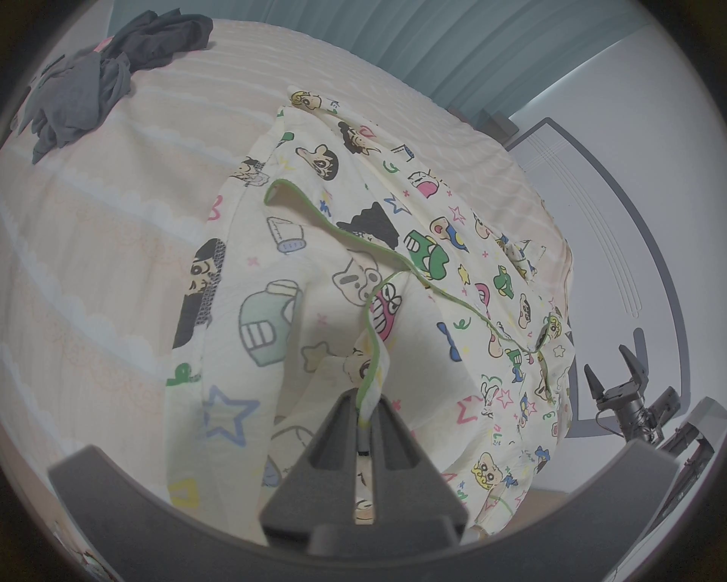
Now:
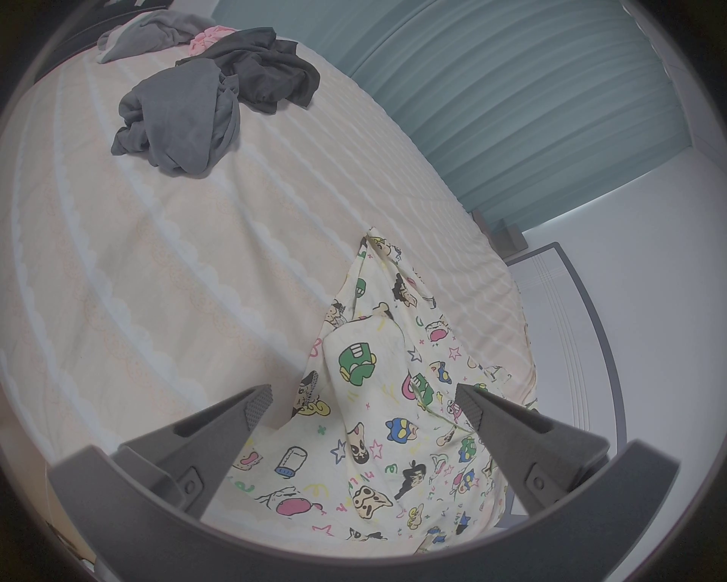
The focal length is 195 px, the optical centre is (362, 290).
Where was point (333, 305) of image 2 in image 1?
[244, 162]
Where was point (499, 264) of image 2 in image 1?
[490, 142]
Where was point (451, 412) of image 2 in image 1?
[485, 291]
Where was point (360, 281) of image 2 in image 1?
[286, 135]
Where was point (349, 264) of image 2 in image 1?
[267, 127]
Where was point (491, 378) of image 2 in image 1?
[520, 255]
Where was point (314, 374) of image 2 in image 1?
[216, 243]
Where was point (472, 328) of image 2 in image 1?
[480, 200]
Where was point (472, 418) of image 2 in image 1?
on the gripper
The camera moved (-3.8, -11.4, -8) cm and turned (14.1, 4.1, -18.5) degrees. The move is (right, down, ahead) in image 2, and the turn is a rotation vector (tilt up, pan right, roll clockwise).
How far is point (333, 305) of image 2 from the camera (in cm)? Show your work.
Match in image 1: (244, 162)
Lens distortion: too large to triangulate
Depth by eye ≈ 22.3 cm
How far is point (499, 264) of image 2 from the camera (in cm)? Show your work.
Match in image 1: (490, 142)
Lens distortion: too large to triangulate
Depth by eye ≈ 74.6 cm
